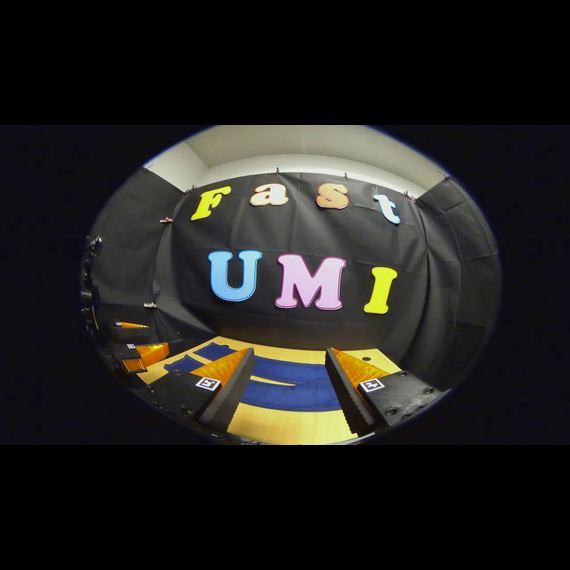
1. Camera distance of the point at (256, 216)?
0.679 m.
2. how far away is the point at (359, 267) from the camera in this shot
0.658 m.
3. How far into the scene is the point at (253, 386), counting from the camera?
0.399 m.
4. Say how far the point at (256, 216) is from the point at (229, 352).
0.857 m.
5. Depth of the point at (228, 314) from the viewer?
0.774 m.
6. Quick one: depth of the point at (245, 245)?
0.700 m.
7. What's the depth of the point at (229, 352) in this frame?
0.655 m.
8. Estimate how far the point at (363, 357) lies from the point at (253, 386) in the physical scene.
0.631 m.
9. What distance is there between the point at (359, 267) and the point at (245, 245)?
0.609 m.
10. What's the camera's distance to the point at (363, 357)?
0.654 m.
